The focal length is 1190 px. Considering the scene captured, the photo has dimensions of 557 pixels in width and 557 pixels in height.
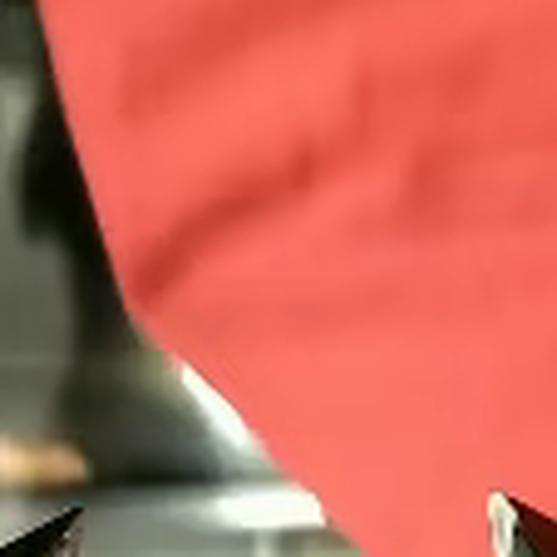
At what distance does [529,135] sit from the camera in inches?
9.26

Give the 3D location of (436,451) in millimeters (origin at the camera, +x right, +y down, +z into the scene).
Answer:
(37, 41, 276)

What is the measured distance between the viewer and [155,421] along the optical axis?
0.260 metres

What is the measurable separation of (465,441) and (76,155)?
0.114 meters

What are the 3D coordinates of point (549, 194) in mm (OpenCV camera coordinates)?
(55, -17, 242)

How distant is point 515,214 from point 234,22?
0.236 feet

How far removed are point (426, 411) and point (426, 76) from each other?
8.1 cm

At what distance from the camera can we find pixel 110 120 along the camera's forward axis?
0.217 metres

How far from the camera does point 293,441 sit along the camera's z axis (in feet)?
0.867

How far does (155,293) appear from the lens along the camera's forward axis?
23.4 centimetres

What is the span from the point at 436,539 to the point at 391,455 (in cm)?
2.9

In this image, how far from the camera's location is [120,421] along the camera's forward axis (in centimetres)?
25.8

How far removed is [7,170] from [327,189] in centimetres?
6.0

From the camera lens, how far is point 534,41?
224 millimetres

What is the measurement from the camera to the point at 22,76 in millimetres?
213

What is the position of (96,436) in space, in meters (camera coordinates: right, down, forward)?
(-0.040, 0.035, 0.260)

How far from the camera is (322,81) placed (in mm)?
218

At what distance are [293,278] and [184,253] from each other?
0.074 feet
